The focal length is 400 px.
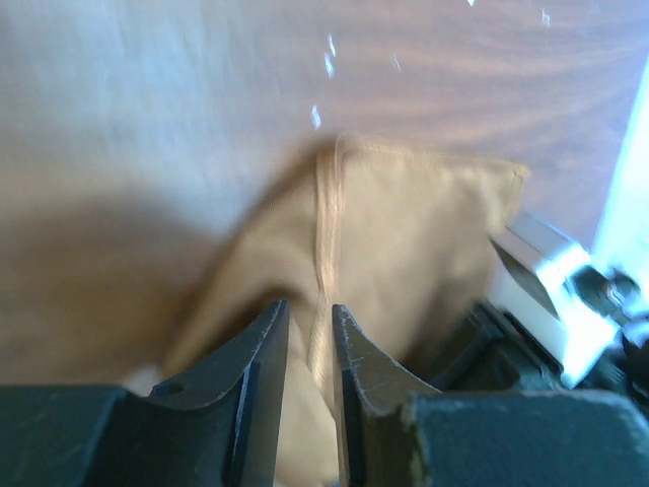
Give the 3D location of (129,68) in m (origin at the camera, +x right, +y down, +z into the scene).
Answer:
(-0.056, -0.049, 0.108)

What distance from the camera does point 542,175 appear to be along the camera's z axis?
1.009 ft

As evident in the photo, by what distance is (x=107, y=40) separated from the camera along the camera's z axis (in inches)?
4.04

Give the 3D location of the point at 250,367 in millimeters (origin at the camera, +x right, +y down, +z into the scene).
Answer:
(-18, 27, 89)

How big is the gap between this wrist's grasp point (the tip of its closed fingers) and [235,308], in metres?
0.03

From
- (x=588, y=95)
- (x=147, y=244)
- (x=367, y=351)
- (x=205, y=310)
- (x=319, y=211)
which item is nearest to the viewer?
(x=367, y=351)

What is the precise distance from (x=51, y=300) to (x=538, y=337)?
20.9cm

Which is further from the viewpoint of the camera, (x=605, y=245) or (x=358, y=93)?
(x=605, y=245)

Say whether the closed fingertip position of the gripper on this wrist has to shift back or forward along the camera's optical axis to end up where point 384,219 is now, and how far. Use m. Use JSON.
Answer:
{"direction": "forward", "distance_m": 0.050}

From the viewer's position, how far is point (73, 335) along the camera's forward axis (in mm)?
119

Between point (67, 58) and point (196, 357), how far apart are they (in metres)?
0.10

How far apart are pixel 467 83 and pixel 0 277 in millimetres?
215

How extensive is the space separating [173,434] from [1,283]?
0.298 feet

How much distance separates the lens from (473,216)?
25.6 centimetres

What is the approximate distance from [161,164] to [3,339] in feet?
0.21

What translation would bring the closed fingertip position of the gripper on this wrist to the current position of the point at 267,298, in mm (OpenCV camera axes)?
(-18, -3, 16)

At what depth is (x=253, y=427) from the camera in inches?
3.61

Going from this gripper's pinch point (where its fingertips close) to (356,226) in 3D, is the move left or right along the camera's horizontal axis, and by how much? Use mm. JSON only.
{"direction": "right", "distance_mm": 20}

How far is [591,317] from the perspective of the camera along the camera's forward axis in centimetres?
17.4

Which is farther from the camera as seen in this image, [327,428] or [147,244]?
[327,428]

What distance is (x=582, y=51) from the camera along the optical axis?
0.29 m

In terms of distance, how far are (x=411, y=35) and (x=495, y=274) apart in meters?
0.20

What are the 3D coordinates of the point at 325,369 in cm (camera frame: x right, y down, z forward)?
(-0.3, 6.2, 19.9)

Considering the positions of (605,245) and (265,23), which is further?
(605,245)

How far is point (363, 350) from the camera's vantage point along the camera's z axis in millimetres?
97

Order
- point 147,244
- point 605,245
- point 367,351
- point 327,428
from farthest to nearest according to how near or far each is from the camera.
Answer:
point 605,245 → point 327,428 → point 147,244 → point 367,351

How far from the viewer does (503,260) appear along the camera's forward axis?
0.676 ft
